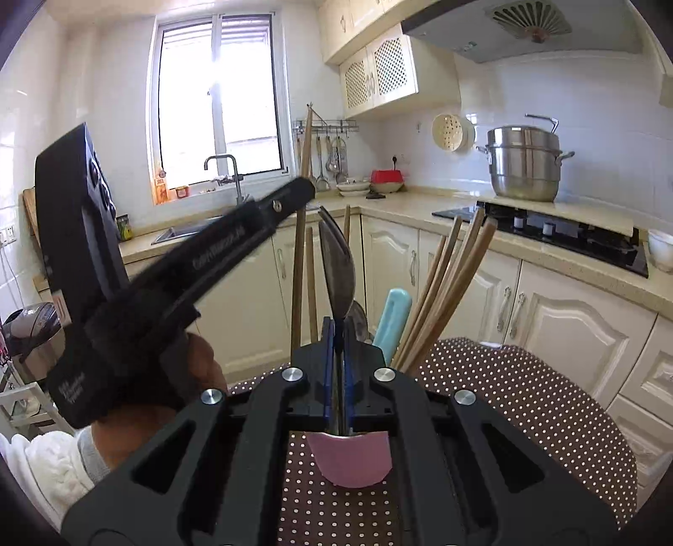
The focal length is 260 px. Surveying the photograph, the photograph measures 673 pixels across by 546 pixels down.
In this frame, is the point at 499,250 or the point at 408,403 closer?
the point at 408,403

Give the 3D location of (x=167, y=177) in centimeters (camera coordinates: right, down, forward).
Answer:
(-99.1, -50.1, 121.6)

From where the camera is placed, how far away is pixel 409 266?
0.931 metres

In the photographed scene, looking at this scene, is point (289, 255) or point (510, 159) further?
point (289, 255)

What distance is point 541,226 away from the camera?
556 millimetres

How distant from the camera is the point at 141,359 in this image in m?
0.081

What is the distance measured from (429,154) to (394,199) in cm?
37.1

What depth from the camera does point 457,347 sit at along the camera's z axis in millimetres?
335

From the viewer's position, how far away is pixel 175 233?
1028 mm

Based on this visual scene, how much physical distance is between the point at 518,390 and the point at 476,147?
44.48 inches

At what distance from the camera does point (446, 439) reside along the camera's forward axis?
0.061 m

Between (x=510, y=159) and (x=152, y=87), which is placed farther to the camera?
(x=152, y=87)

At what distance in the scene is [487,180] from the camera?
3.351 feet

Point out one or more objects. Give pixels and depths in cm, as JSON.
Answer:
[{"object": "light blue handle", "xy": [393, 319], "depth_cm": 17.9}, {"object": "metal spoon", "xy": [339, 269], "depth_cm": 12.1}, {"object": "brown polka-dot tablecloth", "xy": [526, 403], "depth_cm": 21.1}]

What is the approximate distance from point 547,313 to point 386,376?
583mm

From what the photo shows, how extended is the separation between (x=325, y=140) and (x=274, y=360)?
1.352 m

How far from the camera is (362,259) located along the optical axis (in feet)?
4.137

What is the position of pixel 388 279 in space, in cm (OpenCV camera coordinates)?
(21.5, 6.5, 110.1)
